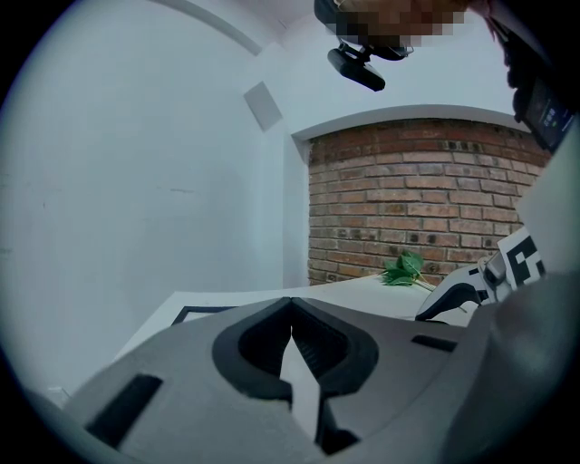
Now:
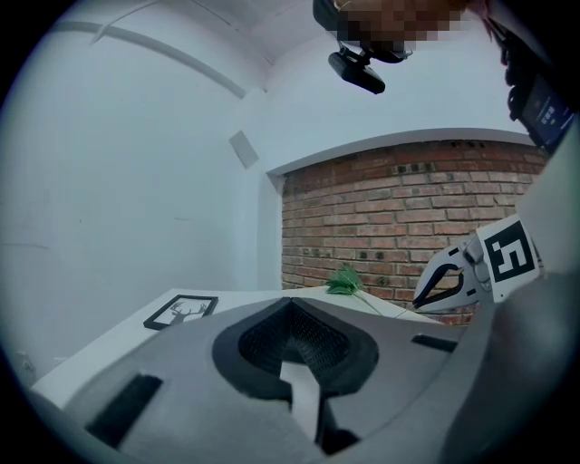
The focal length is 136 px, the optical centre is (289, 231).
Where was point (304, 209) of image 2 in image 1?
[339, 181]
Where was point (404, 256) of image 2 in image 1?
[455, 240]
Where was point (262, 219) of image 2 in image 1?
[288, 192]
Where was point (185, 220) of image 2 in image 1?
[187, 193]
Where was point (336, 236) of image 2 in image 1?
[383, 214]
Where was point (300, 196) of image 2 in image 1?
[334, 165]
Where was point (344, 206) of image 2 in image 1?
[392, 179]
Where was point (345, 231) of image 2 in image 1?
[394, 209]
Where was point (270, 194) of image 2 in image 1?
[295, 163]
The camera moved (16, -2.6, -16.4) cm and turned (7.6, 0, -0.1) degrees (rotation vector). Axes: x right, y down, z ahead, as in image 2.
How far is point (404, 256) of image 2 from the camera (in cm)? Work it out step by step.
In image 1: (455, 240)
Lens distortion: too large to triangulate
Depth ≈ 49.6 cm
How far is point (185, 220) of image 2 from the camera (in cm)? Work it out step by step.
In image 1: (187, 193)
Lens distortion: too large to triangulate
Depth ≈ 57.9 cm
